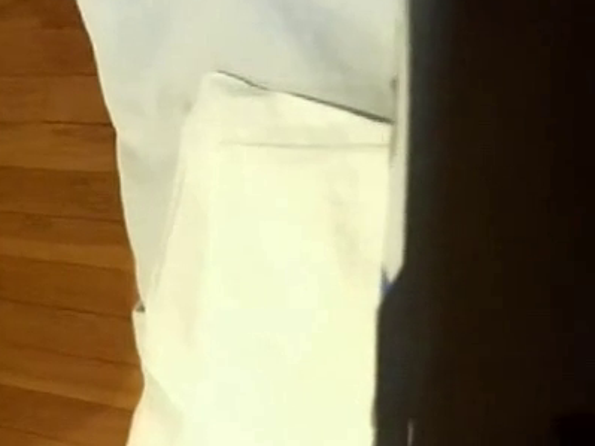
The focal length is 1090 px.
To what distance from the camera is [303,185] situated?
341mm

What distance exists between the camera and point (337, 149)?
33.3 cm

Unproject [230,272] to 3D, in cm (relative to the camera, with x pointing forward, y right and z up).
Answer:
(36.3, -2.1, -1.7)

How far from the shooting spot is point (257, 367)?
0.357m

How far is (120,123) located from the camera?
0.417 meters

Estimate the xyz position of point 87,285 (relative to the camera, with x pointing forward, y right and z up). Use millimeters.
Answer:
(1578, -292, -91)

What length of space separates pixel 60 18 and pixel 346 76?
1308 millimetres

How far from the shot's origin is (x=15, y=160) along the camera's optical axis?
1.656m

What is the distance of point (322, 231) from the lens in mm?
336

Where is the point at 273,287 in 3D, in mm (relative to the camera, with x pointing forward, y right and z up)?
(350, -7, -21)

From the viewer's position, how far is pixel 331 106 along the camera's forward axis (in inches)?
13.24

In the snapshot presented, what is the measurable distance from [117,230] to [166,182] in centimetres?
115.7

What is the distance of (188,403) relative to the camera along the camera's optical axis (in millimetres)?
377

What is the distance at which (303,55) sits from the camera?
0.352 metres
